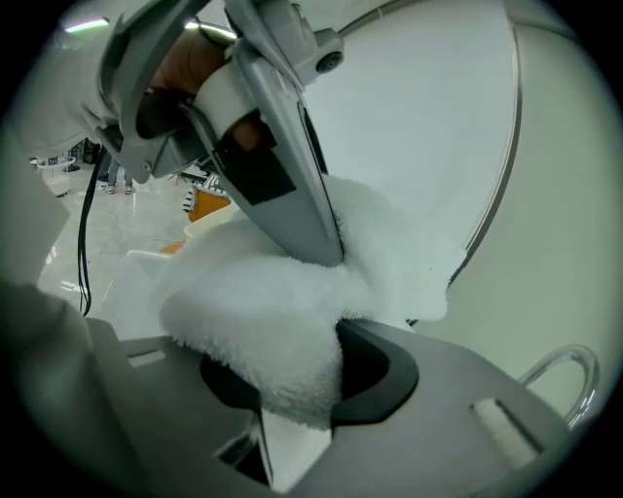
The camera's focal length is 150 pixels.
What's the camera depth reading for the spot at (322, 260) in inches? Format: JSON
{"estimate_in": 3}
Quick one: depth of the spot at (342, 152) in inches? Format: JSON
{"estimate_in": 22}
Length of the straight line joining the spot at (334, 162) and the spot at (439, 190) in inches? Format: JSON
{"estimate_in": 17}
